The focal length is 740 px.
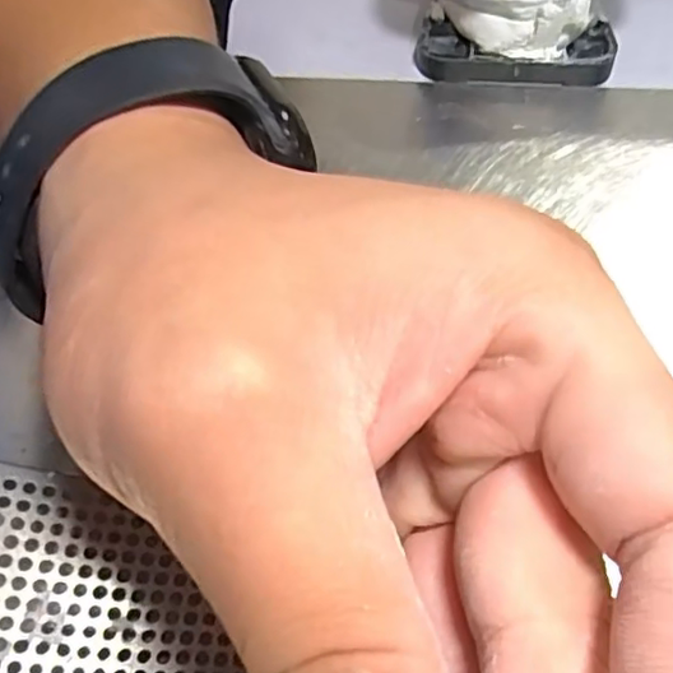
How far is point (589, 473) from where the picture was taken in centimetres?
8.7

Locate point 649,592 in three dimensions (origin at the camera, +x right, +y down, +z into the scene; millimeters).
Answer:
(35, 28, 78)

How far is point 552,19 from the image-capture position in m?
0.23

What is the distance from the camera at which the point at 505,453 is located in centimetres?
10.1

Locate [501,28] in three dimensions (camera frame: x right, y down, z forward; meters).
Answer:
(0.056, -0.101, 0.235)

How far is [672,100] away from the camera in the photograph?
0.23 meters

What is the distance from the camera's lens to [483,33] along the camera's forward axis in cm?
23.9

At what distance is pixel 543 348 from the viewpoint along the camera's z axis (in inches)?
3.64

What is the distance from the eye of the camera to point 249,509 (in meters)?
0.09

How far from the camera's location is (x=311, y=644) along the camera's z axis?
8.3cm

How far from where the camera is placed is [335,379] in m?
0.10
